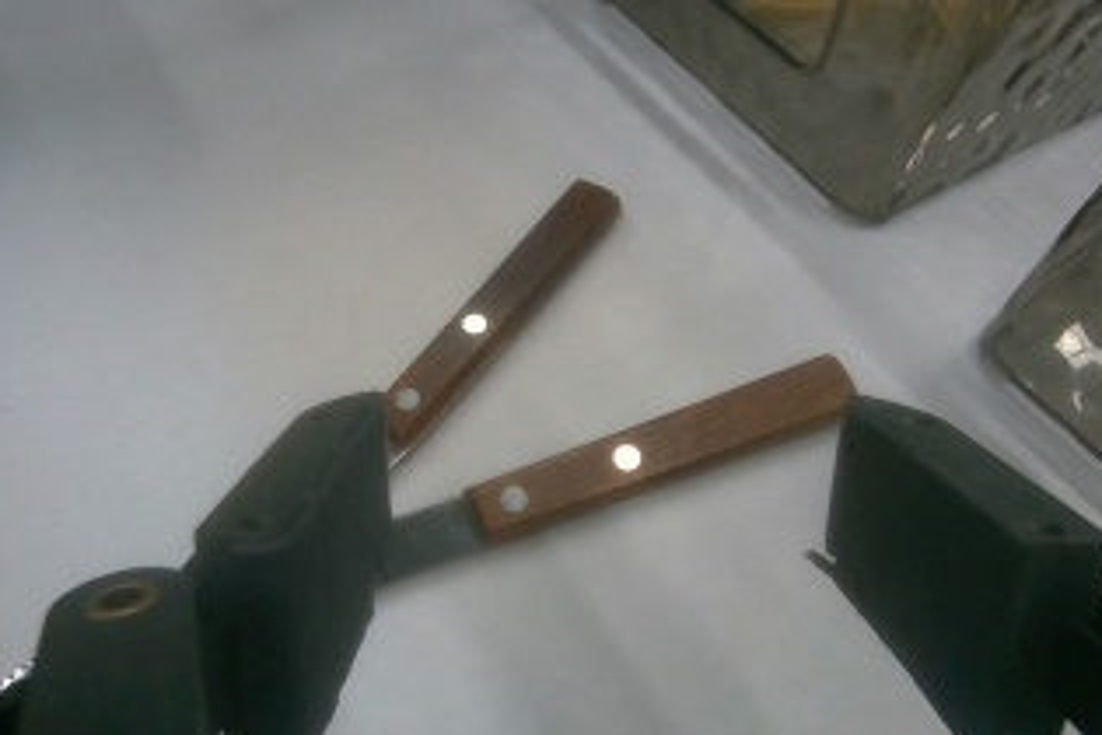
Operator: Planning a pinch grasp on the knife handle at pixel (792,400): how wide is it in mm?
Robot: 13 millimetres
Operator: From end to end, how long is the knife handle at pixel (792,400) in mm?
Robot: 96 millimetres
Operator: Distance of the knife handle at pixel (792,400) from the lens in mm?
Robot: 184 millimetres
